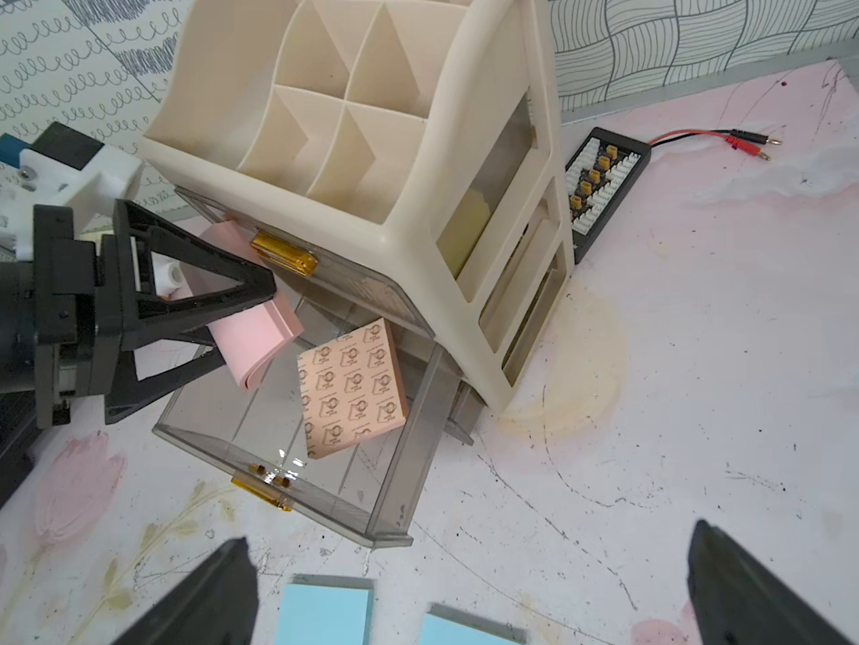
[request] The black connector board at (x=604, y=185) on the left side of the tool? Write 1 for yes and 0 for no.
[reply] 0
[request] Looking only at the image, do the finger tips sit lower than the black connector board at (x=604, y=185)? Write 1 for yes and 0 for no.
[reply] 1
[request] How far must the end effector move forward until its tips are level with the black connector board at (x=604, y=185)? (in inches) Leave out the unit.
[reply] 16
